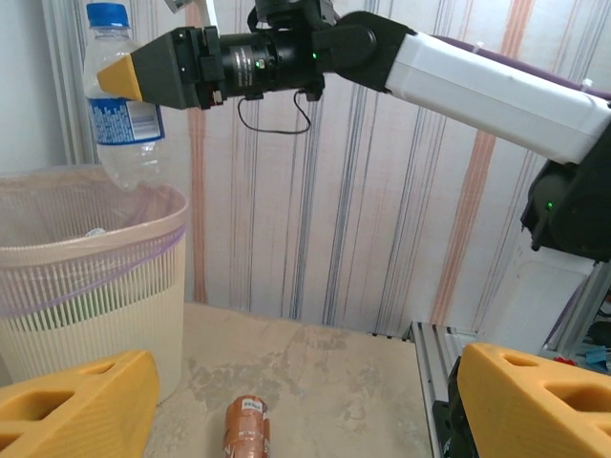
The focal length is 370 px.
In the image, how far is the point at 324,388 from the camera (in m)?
0.603

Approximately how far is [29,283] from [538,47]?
2.474 feet

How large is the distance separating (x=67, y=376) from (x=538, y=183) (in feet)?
1.362

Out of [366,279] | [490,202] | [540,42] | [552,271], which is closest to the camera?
[552,271]

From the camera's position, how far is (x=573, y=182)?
0.307 m

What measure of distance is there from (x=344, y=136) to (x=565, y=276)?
42.6 cm

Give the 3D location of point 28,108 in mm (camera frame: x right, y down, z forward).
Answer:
(-524, -227, 705)

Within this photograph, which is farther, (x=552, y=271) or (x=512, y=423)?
(x=552, y=271)

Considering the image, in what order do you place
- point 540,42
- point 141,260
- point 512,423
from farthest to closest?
point 540,42 → point 141,260 → point 512,423

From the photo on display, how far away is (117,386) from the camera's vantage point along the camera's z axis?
0.250ft

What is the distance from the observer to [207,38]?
11.85 inches

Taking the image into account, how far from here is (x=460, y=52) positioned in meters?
0.308

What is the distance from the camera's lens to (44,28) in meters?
0.712

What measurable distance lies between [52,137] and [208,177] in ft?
1.129

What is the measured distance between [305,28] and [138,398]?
1.127 feet

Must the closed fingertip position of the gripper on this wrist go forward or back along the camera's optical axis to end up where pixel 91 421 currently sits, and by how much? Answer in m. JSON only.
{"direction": "back", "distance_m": 0.026}

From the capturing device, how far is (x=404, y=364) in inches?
26.42

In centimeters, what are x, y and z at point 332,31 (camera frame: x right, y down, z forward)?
(2.7, -16.7, 31.8)

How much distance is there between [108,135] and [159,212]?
228mm

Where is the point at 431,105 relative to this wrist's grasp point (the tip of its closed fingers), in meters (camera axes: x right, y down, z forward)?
(0.115, -0.143, 0.238)

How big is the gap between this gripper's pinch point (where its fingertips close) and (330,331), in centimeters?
66.8

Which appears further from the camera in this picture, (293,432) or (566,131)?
(293,432)

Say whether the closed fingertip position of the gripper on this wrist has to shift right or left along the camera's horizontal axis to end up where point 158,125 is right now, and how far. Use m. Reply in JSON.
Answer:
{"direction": "left", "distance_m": 0.134}

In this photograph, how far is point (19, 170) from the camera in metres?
0.707

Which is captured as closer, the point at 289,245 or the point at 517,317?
the point at 517,317

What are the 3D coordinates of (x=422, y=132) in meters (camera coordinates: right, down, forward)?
(0.212, -0.166, 0.652)

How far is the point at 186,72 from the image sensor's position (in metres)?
0.309
